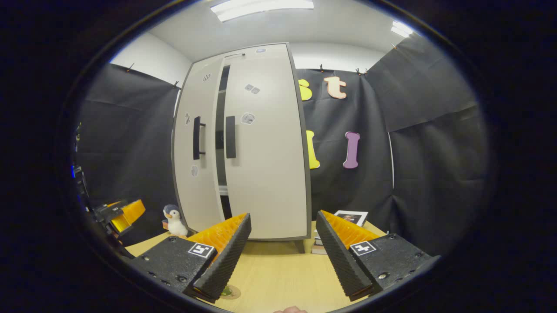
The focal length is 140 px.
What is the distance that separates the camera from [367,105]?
0.86 m

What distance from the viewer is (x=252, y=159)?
1.319 feet

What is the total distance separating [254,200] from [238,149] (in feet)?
0.59

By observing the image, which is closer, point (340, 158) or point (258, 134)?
point (258, 134)

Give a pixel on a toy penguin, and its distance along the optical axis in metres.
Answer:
(174, 219), 0.441 metres

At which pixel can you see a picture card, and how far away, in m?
[350, 216], 0.491 m

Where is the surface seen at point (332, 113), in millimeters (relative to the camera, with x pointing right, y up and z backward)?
(374, 369, -881)

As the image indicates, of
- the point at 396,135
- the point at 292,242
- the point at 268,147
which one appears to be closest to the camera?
the point at 268,147

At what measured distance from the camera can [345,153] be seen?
0.88 meters

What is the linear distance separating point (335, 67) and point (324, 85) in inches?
16.41

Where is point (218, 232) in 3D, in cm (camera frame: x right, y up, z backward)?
(-5.2, -7.1, -9.7)

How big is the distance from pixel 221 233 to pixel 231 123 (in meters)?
0.38

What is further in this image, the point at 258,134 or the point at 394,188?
the point at 394,188

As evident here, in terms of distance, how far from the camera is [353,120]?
2.852 feet

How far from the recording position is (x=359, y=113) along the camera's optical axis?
87.3 centimetres

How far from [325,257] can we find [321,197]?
568 millimetres

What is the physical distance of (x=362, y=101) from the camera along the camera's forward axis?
88.2 cm

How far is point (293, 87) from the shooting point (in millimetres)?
412

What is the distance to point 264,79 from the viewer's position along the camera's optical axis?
415mm
